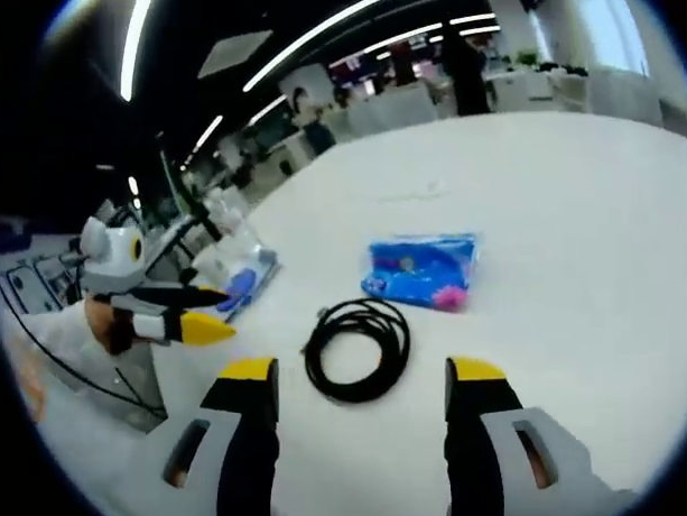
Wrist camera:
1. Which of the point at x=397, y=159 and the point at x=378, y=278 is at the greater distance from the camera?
the point at x=397, y=159
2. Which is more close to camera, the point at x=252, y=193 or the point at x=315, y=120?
the point at x=315, y=120
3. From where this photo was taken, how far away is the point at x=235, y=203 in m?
2.07 m
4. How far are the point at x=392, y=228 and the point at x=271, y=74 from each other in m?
5.37 m
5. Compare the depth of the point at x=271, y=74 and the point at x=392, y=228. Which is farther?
the point at x=271, y=74
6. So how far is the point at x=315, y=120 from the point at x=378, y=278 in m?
3.73 m
